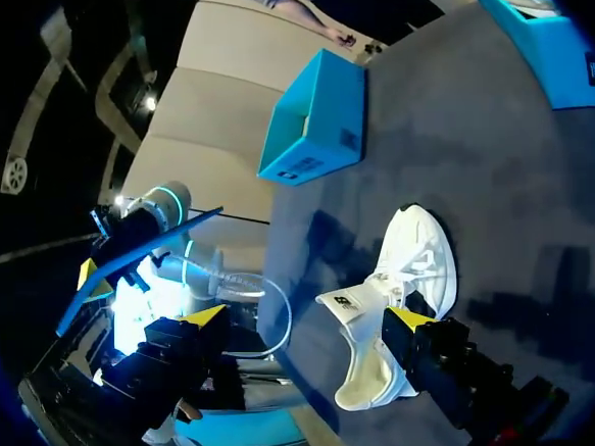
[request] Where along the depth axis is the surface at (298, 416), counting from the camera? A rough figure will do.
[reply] approx. 1666 mm
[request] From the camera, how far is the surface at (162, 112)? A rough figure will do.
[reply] approx. 1597 mm
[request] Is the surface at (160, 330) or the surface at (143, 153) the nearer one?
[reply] the surface at (160, 330)
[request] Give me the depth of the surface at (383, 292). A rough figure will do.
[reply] approx. 216 mm
